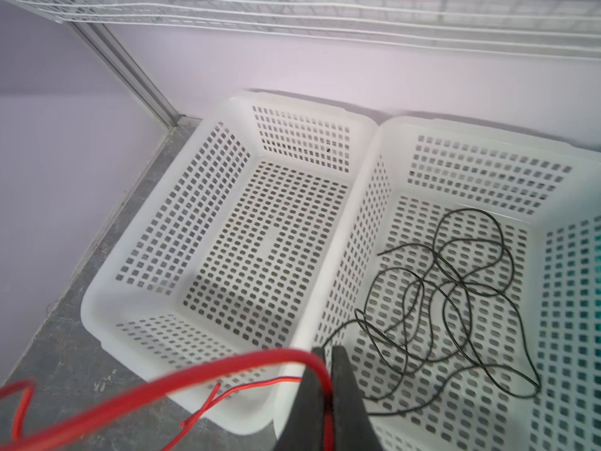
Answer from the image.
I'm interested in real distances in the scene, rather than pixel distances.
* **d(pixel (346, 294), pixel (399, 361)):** 9.8 cm
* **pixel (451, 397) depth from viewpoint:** 27.0 cm
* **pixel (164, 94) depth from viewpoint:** 55.8 cm
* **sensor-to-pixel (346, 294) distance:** 29.3 cm
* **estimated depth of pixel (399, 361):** 29.4 cm
